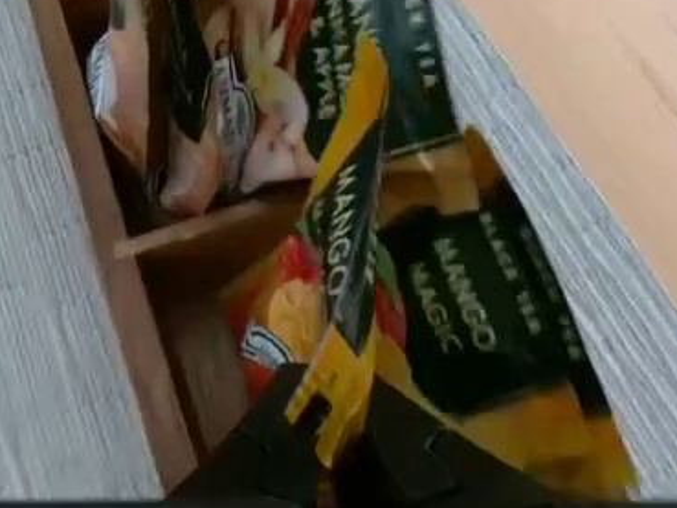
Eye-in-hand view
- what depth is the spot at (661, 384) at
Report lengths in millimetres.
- It's about 173 millimetres away.
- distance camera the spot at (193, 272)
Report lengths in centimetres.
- 13.9 centimetres or so.
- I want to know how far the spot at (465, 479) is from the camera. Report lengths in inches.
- The depth is 2.5 inches.
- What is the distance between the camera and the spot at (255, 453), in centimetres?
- Roughly 6.7 centimetres.
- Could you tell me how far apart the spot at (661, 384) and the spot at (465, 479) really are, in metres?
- The distance is about 0.133 metres.
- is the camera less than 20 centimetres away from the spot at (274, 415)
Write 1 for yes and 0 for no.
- 1
